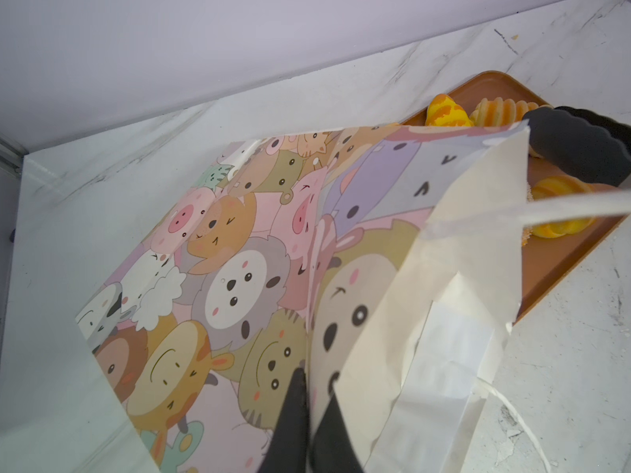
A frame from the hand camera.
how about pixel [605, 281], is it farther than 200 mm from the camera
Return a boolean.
True
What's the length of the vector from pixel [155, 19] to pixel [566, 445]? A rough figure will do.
It's about 659 mm.
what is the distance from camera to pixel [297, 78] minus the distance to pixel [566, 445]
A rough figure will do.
By about 193 mm.
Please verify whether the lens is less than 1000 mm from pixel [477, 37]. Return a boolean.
True
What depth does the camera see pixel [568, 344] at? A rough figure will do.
I'd say 296 mm.
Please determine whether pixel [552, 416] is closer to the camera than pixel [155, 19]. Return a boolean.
True
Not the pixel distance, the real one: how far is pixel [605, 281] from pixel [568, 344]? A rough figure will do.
Roughly 93 mm.
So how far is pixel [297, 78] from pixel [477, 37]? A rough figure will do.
My estimate is 336 mm.
